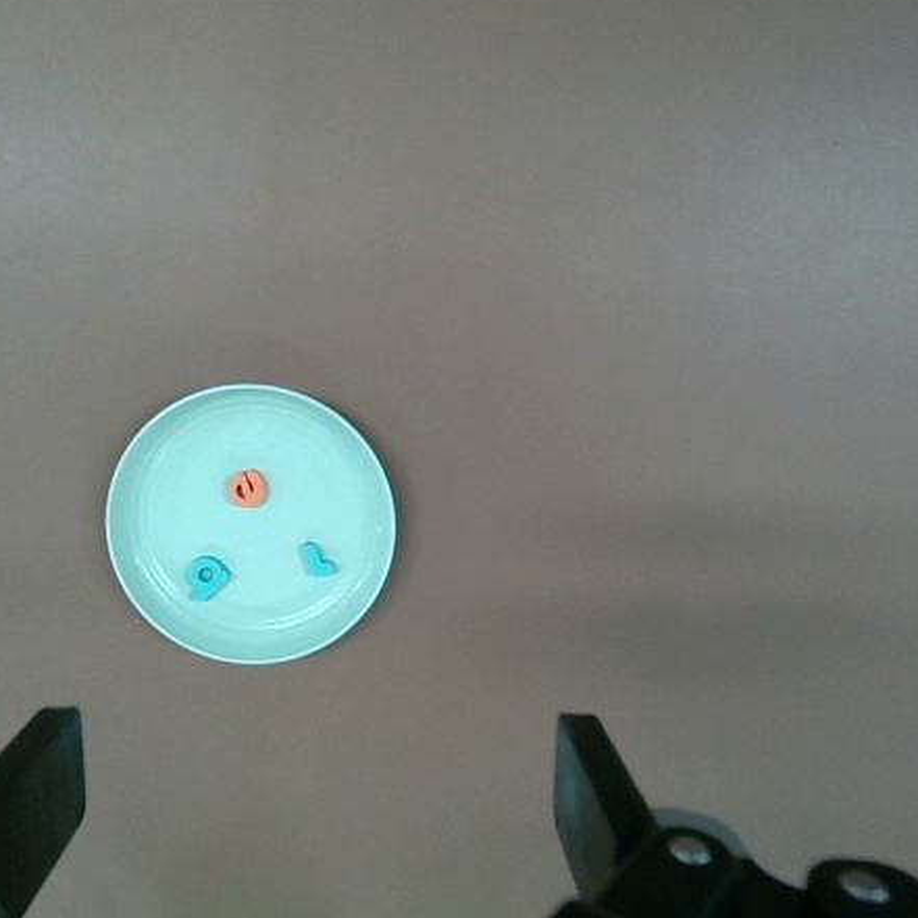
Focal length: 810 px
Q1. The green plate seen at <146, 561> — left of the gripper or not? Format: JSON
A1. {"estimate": true}

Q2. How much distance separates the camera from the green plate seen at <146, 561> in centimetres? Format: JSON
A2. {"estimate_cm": 57.0}

